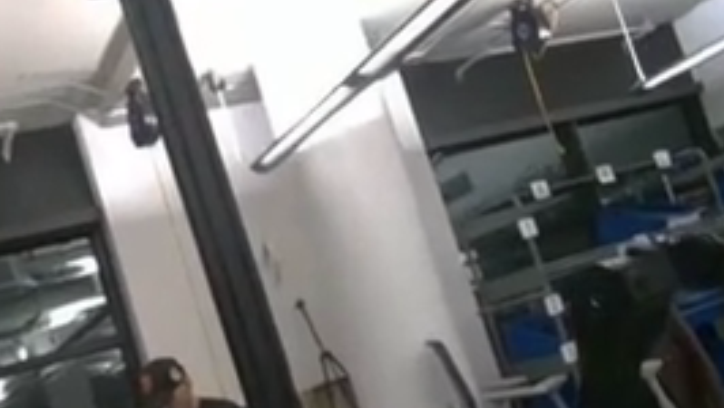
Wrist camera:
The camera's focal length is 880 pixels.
Who's farther from the camera here, point [4, 20] or point [69, 77]?
Answer:
Point [69, 77]
Depth estimate for point [336, 311], please.
Answer:
5.05 m
Point [480, 88] or point [91, 118]: which one is nearer the camera?
Answer:
Point [91, 118]
